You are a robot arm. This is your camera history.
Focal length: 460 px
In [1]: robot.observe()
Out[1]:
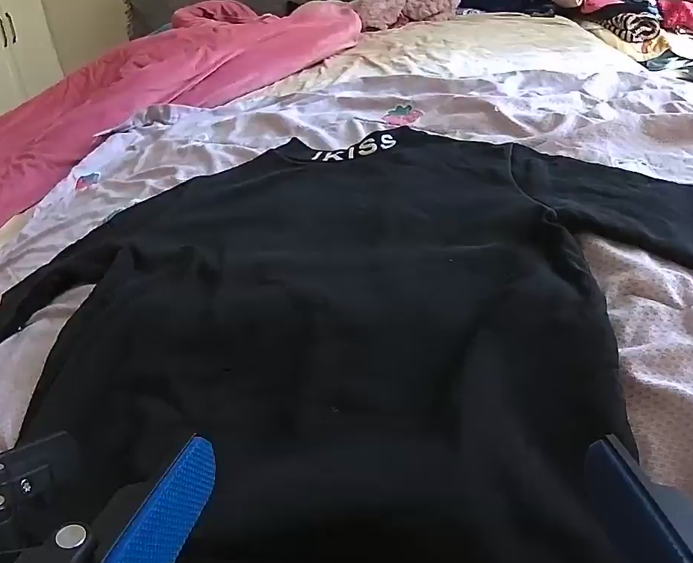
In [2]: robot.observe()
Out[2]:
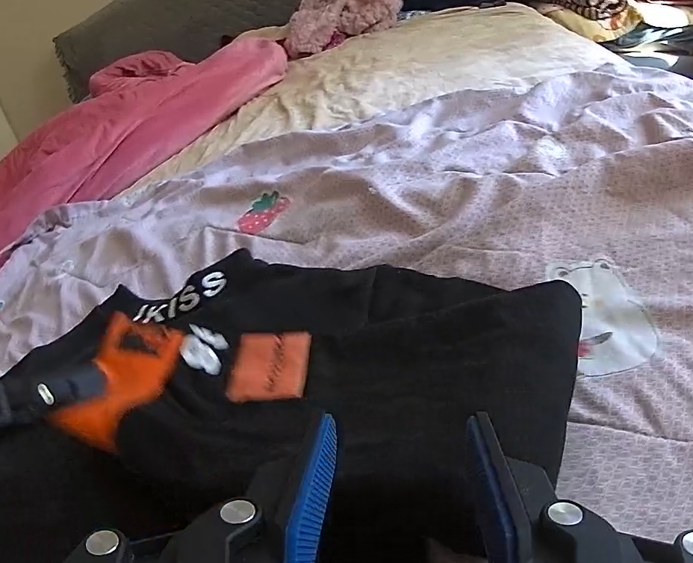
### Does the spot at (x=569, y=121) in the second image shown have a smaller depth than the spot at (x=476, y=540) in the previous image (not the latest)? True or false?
False.

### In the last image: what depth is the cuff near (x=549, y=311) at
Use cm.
19.9cm.

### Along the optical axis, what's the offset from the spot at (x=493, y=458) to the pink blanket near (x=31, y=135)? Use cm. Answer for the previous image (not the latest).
75.9cm.

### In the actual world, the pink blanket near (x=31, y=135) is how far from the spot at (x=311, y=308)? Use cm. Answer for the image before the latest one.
112.1cm.

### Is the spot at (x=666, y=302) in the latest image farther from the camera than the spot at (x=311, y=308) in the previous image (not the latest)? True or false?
False.

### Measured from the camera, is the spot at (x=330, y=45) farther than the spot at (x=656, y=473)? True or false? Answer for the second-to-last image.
True.

